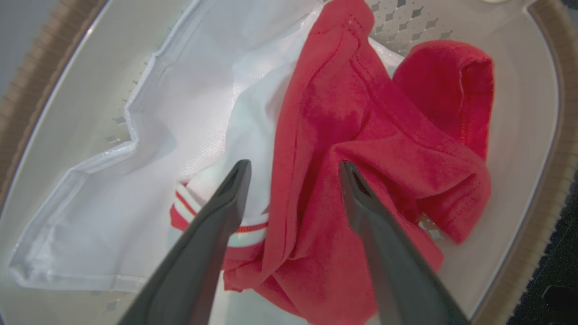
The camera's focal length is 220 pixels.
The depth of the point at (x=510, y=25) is 11.9 centimetres.
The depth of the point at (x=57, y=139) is 12.0 centimetres.
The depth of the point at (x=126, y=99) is 14.9 centimetres.
